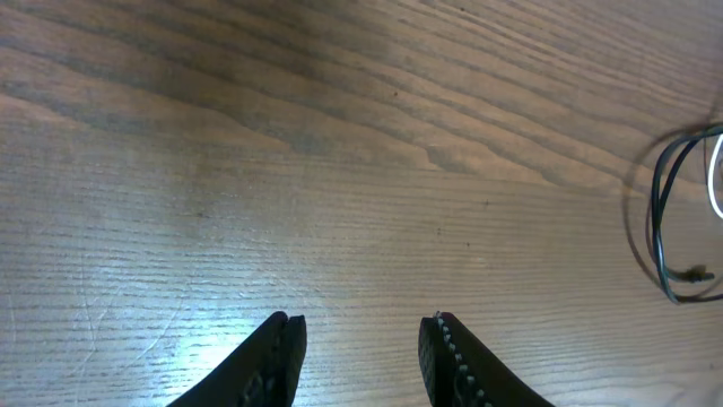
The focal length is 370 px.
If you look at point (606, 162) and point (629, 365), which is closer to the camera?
point (606, 162)

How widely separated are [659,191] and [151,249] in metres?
0.374

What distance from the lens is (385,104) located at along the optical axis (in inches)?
7.88

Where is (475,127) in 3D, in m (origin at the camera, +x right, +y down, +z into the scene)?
(0.068, -0.047, 0.225)

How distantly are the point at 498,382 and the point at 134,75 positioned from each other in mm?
173

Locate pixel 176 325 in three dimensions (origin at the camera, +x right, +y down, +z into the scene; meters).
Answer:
(-0.088, 0.056, 0.171)

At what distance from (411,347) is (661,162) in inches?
10.40

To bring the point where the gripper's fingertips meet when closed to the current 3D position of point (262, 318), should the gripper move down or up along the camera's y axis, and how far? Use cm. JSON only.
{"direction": "down", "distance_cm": 2.4}

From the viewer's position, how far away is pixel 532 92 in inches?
9.46

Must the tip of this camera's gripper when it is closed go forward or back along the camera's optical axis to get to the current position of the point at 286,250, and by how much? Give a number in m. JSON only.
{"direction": "forward", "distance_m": 0.092}

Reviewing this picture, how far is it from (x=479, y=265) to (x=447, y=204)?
4.9cm

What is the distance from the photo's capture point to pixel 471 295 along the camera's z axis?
23.8 centimetres

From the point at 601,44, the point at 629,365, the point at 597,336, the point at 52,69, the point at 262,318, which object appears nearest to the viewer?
the point at 52,69

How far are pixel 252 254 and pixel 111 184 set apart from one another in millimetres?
67

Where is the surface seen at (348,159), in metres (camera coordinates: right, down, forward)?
(-0.008, -0.023, 0.195)

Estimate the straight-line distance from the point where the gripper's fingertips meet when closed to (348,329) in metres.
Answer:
0.117

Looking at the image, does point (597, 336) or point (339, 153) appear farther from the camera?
point (597, 336)

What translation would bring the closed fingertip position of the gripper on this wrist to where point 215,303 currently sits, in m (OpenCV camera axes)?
(-0.071, 0.014, 0.081)

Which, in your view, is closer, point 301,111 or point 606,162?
point 301,111

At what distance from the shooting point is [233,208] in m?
0.175

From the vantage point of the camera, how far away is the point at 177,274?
0.553ft

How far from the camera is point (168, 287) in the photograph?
16.8 cm

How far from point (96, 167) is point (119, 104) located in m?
0.028

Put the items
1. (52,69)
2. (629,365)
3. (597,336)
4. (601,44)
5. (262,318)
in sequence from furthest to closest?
(629,365) → (597,336) → (601,44) → (262,318) → (52,69)

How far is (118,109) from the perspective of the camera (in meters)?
0.153

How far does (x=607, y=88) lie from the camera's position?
10.57 inches

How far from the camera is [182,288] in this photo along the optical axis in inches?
6.70
